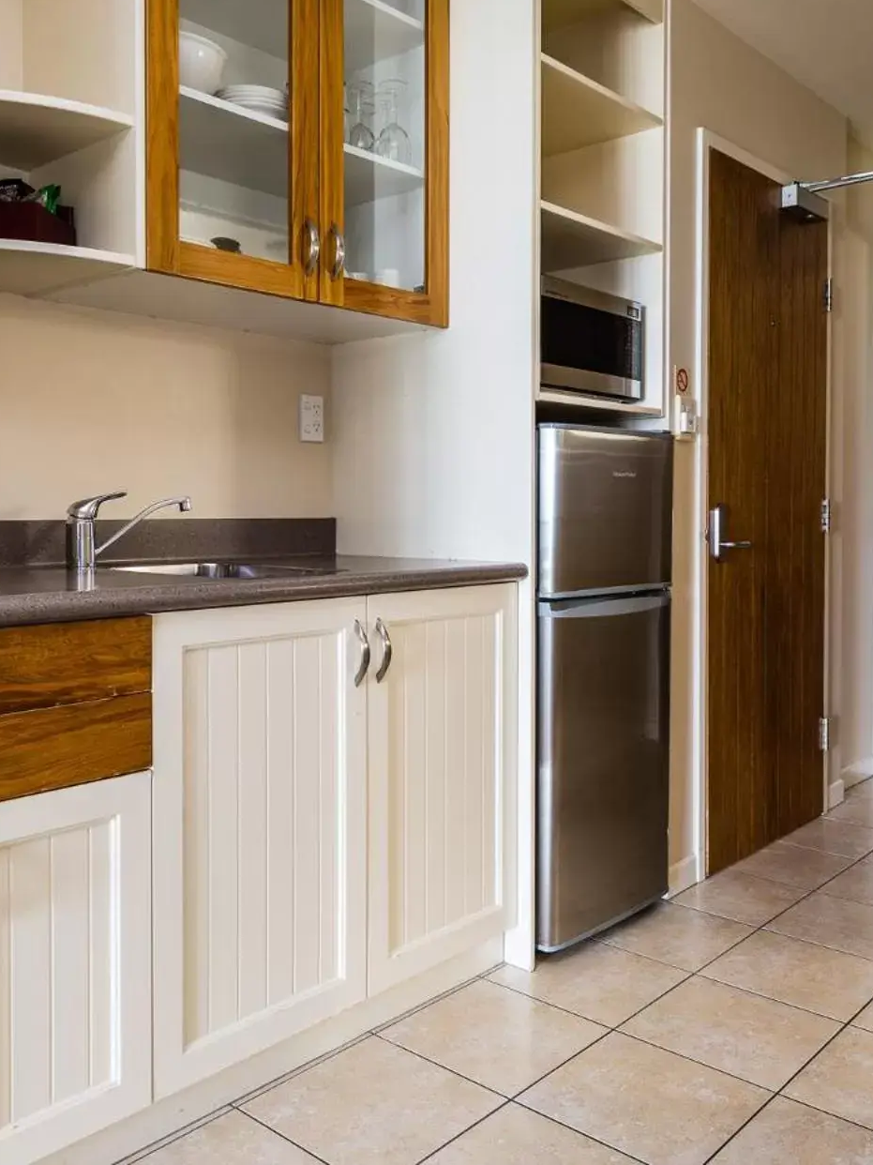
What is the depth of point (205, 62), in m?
1.949
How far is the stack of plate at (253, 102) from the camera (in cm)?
204.3
